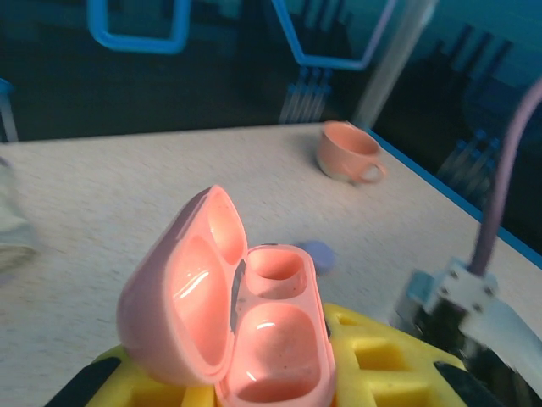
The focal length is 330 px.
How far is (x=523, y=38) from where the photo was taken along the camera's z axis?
0.62 metres

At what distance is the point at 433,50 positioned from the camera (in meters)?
0.75

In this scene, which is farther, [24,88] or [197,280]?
[24,88]

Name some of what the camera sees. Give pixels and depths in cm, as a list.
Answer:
- open charging case (245, 314): 7.3 cm

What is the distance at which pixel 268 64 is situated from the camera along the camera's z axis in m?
0.64

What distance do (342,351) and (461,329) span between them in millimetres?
115

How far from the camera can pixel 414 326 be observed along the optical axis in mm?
163

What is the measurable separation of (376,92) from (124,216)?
2.312 ft

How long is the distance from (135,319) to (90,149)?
20.85 inches

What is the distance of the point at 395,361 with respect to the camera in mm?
66

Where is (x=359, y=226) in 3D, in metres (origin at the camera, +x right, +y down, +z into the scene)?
(0.147, 0.039, 0.548)

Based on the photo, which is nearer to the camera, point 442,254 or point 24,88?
point 24,88

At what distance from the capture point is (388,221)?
58.3 centimetres

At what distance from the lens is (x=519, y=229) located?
26.71 inches

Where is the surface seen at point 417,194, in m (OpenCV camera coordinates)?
(0.309, -0.018, 0.691)

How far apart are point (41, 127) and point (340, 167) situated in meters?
0.48

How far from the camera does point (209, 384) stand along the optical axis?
5.6 cm

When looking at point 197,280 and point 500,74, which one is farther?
point 500,74
